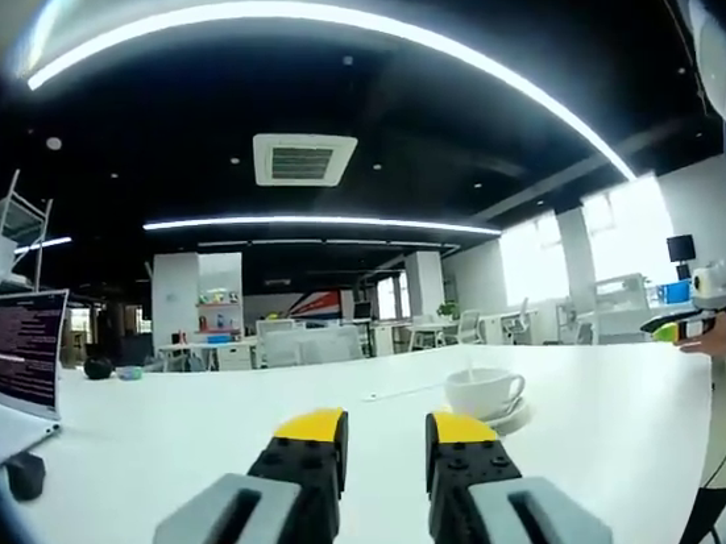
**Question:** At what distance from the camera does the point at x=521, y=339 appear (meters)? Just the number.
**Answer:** 4.601

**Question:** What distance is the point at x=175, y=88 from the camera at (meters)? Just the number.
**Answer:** 1.483

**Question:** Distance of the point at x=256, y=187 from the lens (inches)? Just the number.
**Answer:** 127.4

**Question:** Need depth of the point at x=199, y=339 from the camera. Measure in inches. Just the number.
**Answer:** 143.3

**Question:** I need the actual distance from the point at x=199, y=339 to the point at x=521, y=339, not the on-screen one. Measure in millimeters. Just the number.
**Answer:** 5607

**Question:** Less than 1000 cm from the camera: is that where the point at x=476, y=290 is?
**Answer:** yep

